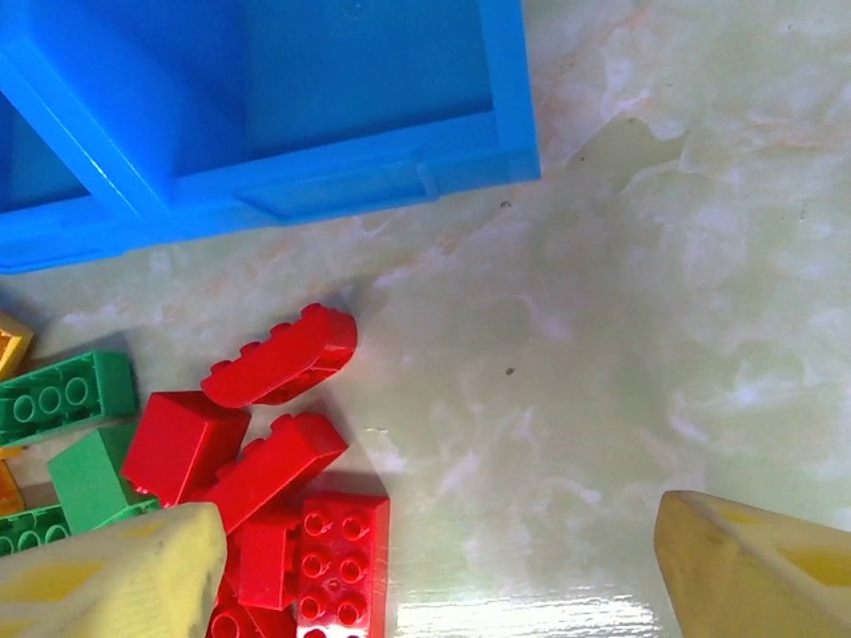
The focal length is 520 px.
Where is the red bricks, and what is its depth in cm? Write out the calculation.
Position in the image: (273, 460)
Edge pixels: (254, 442), (287, 489)
Size in pixels = √((287 − 254)² + (489 − 442)²) = 57 px
True size ≈ 2.4 cm
Depth = focal length × true size ÷ size in pixels = 520 × 2.4 ÷ 57 = 21.9 cm
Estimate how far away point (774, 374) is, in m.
0.192
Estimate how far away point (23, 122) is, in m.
0.294
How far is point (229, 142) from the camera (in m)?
0.234
